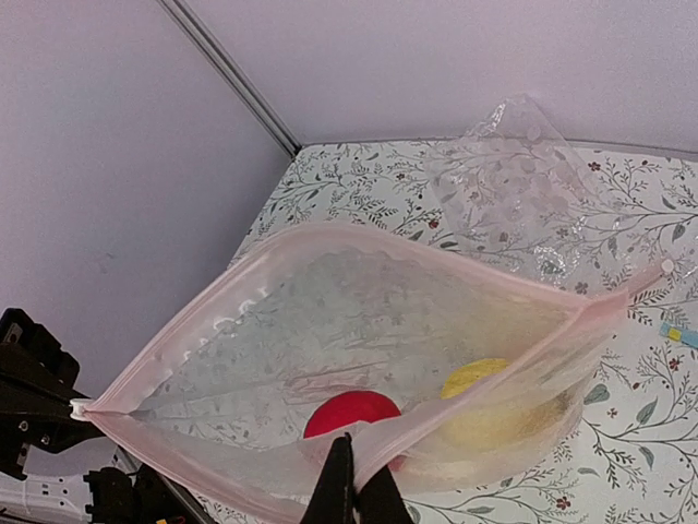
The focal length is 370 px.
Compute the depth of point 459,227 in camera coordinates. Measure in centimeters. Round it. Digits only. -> 50
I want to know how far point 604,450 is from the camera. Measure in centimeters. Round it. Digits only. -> 27
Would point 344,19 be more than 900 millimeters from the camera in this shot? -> No.
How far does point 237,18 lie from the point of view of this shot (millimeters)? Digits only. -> 560
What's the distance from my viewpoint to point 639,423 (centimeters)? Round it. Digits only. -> 27
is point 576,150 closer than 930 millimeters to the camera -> Yes.
